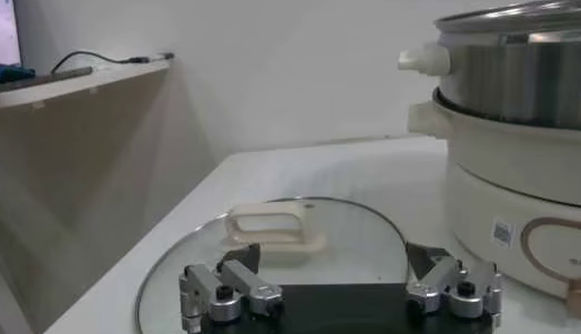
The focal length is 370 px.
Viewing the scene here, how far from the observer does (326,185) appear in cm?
55.6

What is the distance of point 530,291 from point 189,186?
0.701 metres

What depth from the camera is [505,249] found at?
287 mm

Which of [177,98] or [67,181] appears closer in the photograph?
[177,98]

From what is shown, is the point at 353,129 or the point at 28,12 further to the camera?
the point at 28,12

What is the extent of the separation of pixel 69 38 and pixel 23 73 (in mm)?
249

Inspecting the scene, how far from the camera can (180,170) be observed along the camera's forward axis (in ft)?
2.733

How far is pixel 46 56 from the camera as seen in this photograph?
807 millimetres

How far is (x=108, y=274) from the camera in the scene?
1.422 feet

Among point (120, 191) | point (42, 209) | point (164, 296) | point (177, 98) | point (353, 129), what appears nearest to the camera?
point (164, 296)

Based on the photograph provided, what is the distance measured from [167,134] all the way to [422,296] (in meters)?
0.742

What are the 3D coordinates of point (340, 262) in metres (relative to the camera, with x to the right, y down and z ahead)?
(0.052, 0.098, 0.375)

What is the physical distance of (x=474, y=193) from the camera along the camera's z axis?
0.307 metres

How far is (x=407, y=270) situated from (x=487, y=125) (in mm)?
153

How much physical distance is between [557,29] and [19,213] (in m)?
1.189

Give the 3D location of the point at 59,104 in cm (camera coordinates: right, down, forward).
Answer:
(-51.5, -13.8, 84.2)

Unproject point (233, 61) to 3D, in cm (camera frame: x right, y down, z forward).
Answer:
(-11.0, -20.4, 71.6)

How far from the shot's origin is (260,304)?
153 mm

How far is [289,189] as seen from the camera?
1.856 ft

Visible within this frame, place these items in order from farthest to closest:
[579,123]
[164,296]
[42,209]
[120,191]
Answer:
[42,209] > [120,191] > [164,296] > [579,123]

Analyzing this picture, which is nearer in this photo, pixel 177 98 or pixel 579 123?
pixel 579 123

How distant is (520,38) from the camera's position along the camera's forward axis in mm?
232

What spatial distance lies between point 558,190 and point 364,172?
34.1cm
